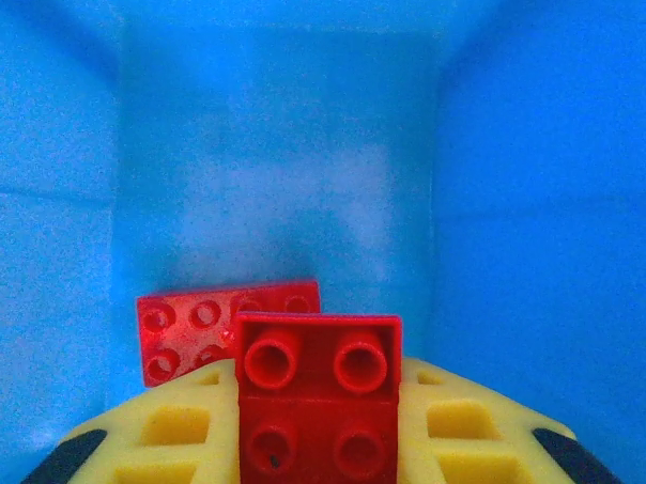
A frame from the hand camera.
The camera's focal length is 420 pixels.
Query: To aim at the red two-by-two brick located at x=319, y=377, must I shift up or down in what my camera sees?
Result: up
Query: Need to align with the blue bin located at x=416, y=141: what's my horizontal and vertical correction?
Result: right 4.0 cm, up 3.1 cm
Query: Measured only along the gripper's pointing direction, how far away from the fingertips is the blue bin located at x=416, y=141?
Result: 9.7 cm
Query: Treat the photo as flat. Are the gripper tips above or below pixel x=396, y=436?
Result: above
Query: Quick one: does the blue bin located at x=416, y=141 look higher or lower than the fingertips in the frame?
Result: higher
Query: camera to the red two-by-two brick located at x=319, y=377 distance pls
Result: 7.7 cm
